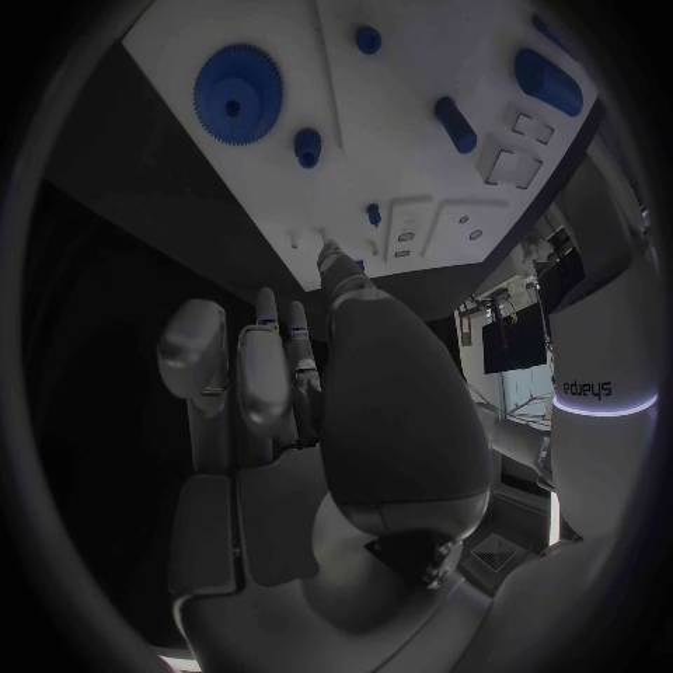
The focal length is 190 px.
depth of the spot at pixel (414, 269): 332mm
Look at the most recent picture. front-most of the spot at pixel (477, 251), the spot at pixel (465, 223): the spot at pixel (465, 223)
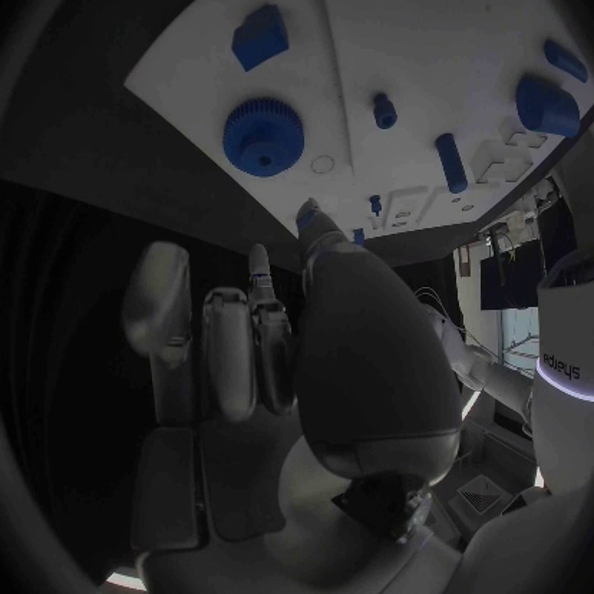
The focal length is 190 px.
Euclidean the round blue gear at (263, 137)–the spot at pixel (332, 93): 51mm
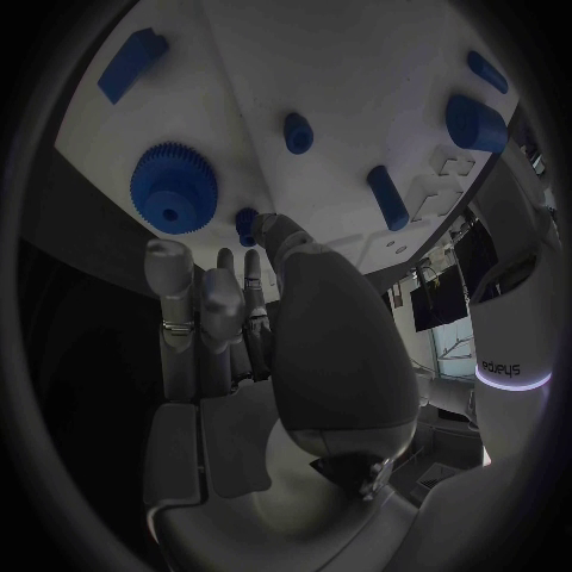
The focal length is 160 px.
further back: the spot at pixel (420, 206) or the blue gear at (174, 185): the spot at pixel (420, 206)
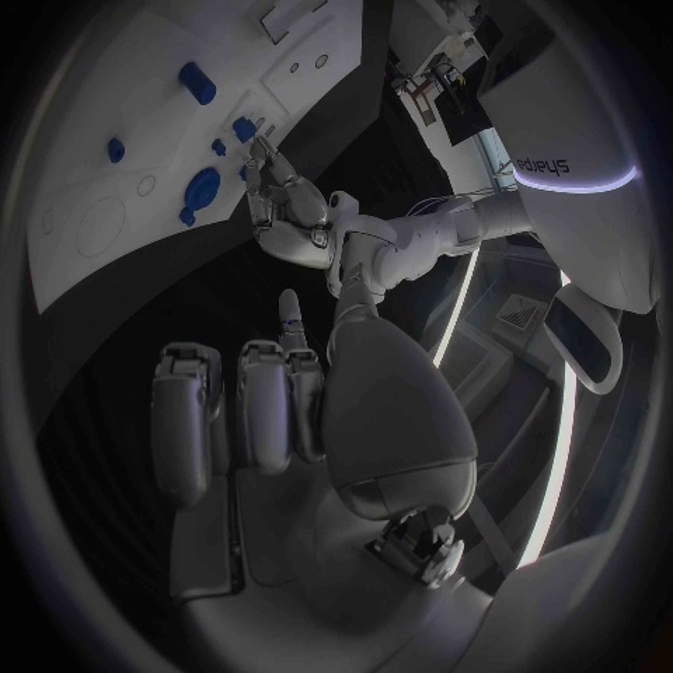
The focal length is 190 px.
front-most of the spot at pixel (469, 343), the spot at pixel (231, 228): the spot at pixel (231, 228)
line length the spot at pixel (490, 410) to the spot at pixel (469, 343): 744mm
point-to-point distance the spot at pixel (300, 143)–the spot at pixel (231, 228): 246mm
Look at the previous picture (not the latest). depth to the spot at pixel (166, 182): 70mm
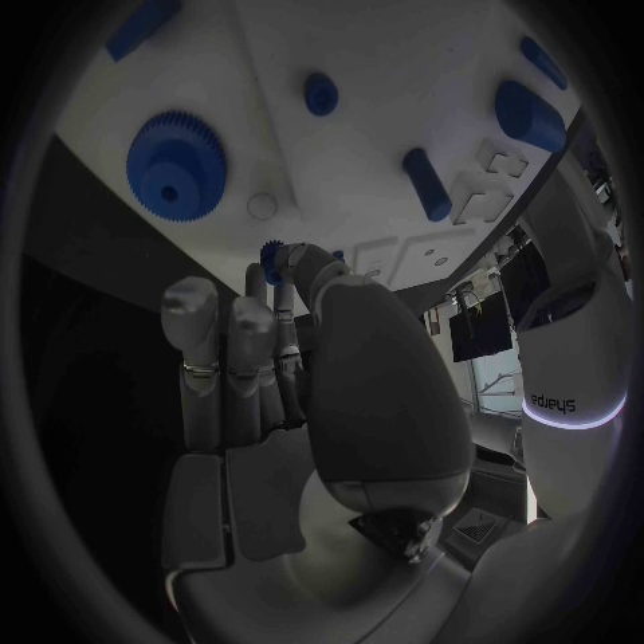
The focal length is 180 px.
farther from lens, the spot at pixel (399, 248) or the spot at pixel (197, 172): the spot at pixel (399, 248)
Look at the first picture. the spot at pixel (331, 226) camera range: 221mm
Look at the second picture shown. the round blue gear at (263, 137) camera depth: 106mm
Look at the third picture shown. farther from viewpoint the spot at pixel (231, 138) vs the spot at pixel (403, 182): the spot at pixel (403, 182)
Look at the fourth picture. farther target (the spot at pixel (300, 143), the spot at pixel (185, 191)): the spot at pixel (300, 143)
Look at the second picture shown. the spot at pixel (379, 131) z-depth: 111mm
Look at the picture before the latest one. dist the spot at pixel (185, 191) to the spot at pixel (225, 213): 156mm
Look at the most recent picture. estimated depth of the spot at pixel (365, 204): 128mm
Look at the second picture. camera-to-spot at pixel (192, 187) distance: 175mm
